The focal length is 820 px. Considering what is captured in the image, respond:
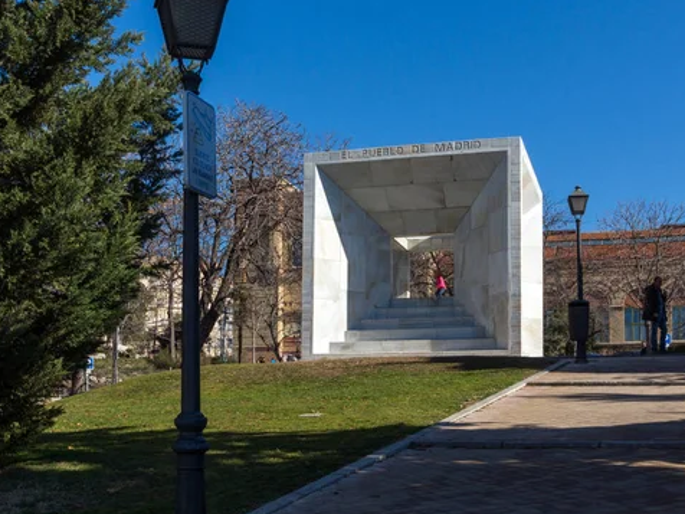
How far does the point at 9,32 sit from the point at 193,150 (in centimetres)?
343

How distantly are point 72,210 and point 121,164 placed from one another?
3.13ft

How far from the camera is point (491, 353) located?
20.3m

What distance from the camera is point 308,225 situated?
21691mm

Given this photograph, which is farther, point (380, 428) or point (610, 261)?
point (610, 261)

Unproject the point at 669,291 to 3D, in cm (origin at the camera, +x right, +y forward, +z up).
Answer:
(1761, 4431, -186)

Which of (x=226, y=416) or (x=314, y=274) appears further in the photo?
(x=314, y=274)

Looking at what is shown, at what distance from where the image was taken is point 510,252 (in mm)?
20071

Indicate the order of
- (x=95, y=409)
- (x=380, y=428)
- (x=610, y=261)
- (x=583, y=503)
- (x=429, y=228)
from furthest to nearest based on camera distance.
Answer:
(x=610, y=261)
(x=429, y=228)
(x=95, y=409)
(x=380, y=428)
(x=583, y=503)

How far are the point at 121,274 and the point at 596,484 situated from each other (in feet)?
14.9

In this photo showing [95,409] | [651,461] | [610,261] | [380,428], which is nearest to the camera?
[651,461]

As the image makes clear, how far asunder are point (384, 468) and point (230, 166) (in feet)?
82.0

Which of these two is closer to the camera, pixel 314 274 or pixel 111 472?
pixel 111 472

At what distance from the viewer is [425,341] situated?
21366 mm

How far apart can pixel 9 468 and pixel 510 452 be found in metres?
4.89

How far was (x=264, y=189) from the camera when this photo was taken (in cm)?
3134

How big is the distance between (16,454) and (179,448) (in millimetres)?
4323

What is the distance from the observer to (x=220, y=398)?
1423 cm

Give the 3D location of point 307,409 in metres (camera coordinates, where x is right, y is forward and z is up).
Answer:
(-0.52, 12.15, -2.25)

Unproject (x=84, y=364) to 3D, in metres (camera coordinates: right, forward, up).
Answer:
(-2.50, 7.99, -1.05)

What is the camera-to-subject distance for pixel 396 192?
23.4m

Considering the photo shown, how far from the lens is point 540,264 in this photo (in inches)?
826

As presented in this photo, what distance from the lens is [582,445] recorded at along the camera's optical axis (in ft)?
26.0
